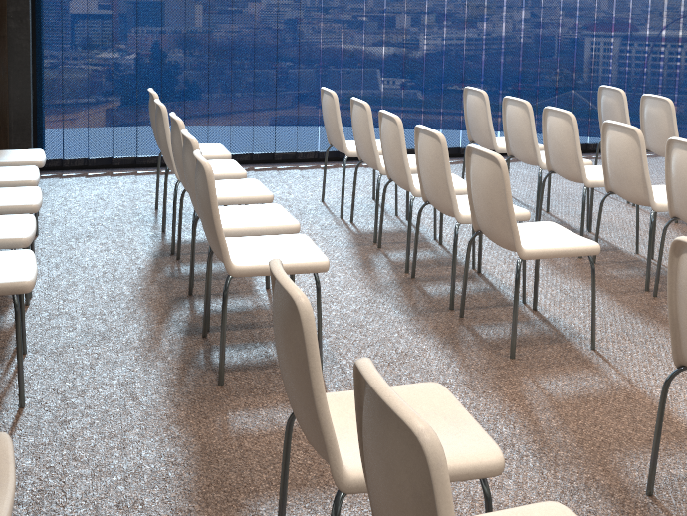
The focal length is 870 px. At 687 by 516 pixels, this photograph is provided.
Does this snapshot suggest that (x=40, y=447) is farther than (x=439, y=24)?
No

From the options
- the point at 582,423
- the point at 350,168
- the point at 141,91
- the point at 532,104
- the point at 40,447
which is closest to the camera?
the point at 40,447

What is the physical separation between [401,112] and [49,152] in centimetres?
321

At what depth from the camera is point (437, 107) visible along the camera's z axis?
828cm

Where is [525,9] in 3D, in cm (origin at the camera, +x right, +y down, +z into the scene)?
(177, -239, 821)

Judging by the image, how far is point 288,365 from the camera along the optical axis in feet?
7.09

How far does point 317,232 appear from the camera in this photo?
19.2ft

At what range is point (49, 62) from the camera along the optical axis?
7091mm

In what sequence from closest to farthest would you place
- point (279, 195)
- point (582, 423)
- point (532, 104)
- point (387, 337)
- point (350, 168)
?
1. point (582, 423)
2. point (387, 337)
3. point (279, 195)
4. point (350, 168)
5. point (532, 104)

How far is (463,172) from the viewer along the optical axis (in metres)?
6.92

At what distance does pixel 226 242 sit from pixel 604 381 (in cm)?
168

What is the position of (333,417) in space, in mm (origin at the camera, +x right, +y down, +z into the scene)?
(-28, 413, 2426)

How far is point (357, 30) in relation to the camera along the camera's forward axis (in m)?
7.81

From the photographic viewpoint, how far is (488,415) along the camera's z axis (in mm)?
3479

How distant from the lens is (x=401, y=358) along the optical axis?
3.96 meters

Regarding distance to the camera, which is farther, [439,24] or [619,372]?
[439,24]

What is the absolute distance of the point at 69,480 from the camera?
9.74 ft

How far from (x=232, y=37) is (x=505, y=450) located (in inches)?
204

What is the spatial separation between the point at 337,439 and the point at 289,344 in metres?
0.34

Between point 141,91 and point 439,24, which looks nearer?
point 141,91

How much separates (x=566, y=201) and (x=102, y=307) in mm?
3901

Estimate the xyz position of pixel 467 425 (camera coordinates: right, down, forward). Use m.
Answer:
(0.32, 0.43, 2.40)

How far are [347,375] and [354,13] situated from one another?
480cm
